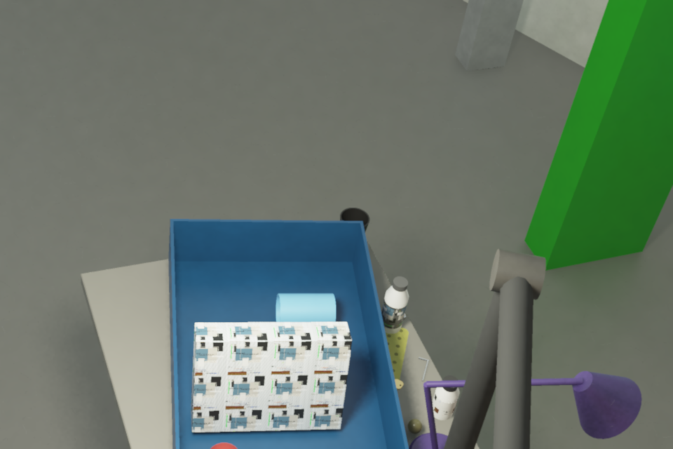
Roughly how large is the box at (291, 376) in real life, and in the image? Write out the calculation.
Physical span ≈ 27.7 cm
Opposite edges: (192, 377), (347, 376)
Span in pixels = sqrt((347 - 192)^2 + (377 - 376)^2) = 155 px
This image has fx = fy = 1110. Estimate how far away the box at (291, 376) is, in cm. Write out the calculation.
Depth = focal length * physical span / span in pixels = 1110 * 27.7 / 155 = 198.4 cm
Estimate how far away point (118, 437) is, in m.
2.898
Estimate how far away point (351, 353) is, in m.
2.214
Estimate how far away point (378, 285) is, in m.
2.364
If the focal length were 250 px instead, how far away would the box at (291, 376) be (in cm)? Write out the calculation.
Depth = focal length * physical span / span in pixels = 250 * 27.7 / 155 = 44.7 cm
